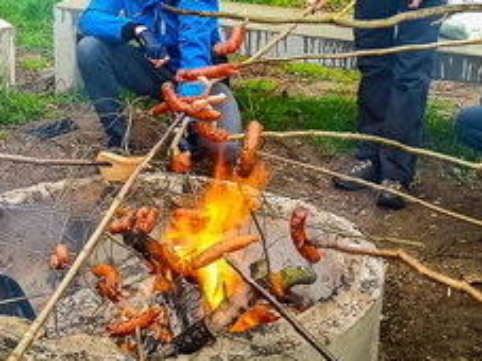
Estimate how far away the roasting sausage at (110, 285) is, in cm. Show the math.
Opposite edges: (103, 263), (112, 302)
Actual size ≈ 13.3 cm
Size in the image = √((112 - 103)² + (302 - 263)²) = 40 px
Focal length ≈ 890 px
Distance = focal length · actual size / size in the image = 890 · 13.3 / 40 = 295.9 cm
